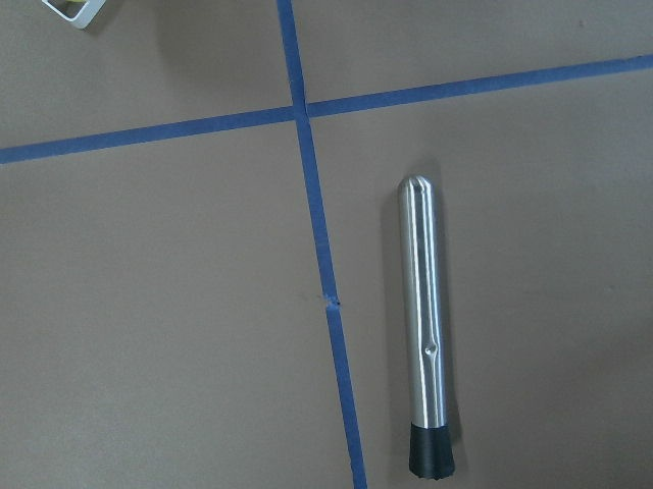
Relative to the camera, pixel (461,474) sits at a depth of thirty-six centimetres.
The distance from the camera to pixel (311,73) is thirty-three centimetres.
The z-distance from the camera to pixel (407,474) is thirty-five centimetres.
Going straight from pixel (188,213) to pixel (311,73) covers thirteen centimetres.
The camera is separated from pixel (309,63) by thirty-three centimetres.
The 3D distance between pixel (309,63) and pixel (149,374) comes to twenty-four centimetres.
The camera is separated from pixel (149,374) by thirty-four centimetres.
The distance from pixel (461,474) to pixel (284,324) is eighteen centimetres.
